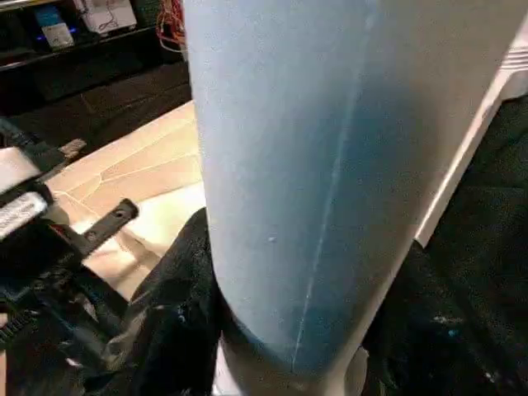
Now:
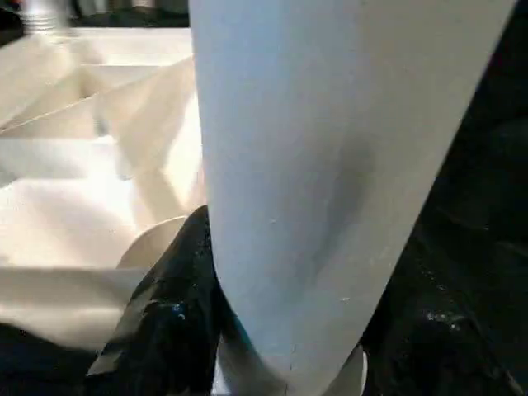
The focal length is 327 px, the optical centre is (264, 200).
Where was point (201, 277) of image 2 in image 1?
on the gripper
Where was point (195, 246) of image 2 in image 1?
on the gripper
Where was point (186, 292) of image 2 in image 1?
on the gripper
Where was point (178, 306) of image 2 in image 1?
on the gripper
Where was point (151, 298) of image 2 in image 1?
on the gripper
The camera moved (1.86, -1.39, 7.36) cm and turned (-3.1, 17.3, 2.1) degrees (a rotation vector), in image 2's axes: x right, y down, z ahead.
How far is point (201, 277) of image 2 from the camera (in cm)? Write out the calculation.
In image 1: it moves with the camera, so can't triangulate
Estimated depth: about 6.8 cm
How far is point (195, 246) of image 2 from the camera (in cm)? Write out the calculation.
In image 1: it moves with the camera, so can't triangulate
Estimated depth: about 7.4 cm
